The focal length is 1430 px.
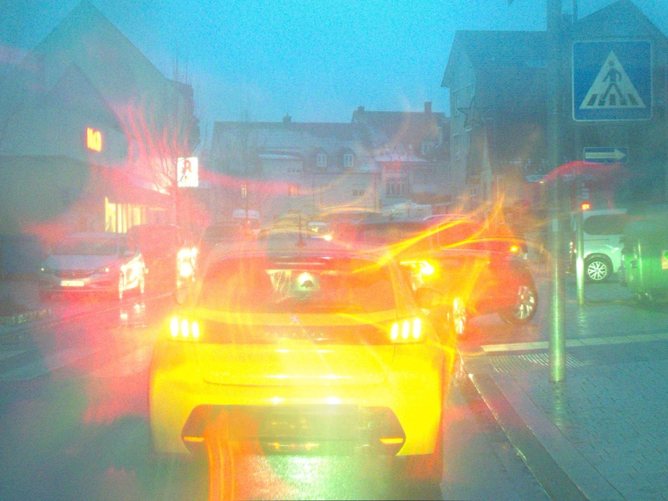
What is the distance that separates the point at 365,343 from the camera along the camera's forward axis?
7.67 m

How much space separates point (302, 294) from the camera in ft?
26.2

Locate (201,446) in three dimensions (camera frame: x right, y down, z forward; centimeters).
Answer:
(-70, 104, 764)

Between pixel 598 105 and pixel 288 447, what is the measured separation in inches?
263

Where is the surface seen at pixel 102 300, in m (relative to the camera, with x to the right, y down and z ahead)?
(-4.90, 1.06, 30.38)

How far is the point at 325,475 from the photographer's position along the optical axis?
758 centimetres

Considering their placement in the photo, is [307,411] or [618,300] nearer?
[307,411]

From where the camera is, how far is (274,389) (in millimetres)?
7681

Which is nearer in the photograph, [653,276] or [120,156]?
[653,276]

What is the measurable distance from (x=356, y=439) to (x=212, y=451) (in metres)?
0.77

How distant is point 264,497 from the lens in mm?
7573

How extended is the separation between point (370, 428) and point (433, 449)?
1.22ft

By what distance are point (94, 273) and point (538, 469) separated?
2214cm

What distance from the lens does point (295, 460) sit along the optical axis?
7.60m

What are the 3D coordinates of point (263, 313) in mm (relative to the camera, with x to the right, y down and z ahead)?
(-379, 335, 7707)

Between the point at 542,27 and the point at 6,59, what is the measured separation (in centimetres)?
1359

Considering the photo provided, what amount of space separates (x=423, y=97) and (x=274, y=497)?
6.56 m

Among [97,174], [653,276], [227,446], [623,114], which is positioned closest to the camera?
[227,446]

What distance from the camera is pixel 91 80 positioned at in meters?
65.7

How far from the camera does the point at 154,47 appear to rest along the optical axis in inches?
3032

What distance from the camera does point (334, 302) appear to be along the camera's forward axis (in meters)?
7.65

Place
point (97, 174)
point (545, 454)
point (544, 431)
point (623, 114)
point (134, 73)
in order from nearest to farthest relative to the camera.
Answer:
point (545, 454) → point (544, 431) → point (623, 114) → point (97, 174) → point (134, 73)

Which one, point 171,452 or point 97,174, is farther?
point 97,174
